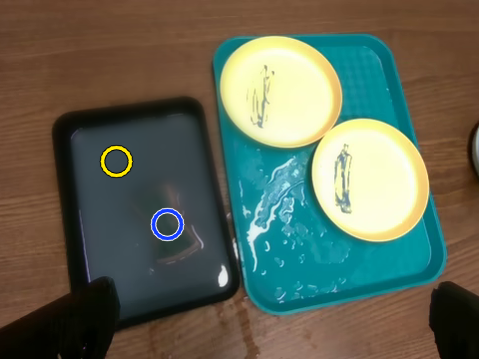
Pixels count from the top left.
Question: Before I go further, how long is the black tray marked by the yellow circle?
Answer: 28.1 cm

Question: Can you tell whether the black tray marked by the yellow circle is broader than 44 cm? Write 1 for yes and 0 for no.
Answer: 0

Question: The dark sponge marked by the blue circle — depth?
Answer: 42.5 cm

